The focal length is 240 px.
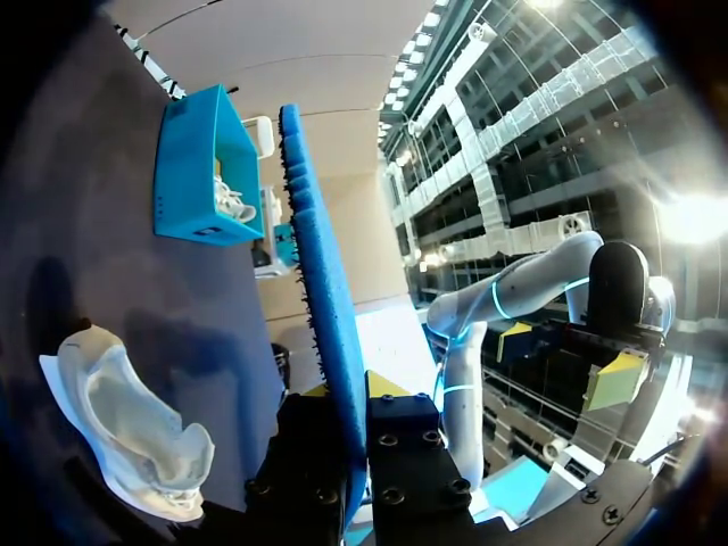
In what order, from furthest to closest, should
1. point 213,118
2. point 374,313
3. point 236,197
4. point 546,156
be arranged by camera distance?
1. point 546,156
2. point 374,313
3. point 236,197
4. point 213,118

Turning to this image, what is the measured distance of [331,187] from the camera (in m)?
2.60

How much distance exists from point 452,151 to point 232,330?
6555 mm

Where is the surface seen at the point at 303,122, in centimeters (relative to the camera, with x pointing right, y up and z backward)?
(-59.8, 160.1, -203.3)

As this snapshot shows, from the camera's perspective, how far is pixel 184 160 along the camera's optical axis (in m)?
0.31

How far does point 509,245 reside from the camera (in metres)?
4.44

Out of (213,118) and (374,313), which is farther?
(374,313)

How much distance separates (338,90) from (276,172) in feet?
3.66

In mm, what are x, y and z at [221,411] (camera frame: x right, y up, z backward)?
(-319, -300, -419)

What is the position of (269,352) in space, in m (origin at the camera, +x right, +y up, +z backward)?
(-0.398, -0.314, -0.950)

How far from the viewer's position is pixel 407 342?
198.4cm

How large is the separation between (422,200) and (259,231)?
23.181 feet

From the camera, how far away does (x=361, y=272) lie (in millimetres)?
2515

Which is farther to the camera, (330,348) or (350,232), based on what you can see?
(350,232)

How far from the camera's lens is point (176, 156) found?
30.2 centimetres

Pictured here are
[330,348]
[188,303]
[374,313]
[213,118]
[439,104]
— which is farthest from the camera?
[439,104]

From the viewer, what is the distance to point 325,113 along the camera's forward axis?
6.573 ft

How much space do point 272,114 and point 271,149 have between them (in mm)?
388

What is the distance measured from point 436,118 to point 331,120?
482.6 cm

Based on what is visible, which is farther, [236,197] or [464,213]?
[464,213]

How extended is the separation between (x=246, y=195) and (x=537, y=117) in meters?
4.86

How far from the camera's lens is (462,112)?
423.3 centimetres

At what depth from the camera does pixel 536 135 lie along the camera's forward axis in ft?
10.40
